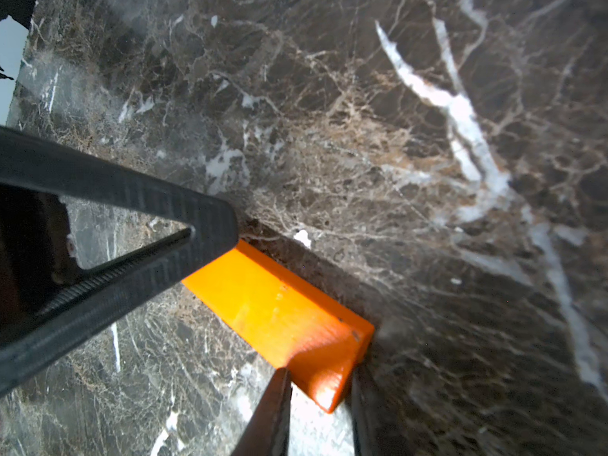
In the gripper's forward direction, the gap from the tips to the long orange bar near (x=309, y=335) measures 0.5 centimeters.
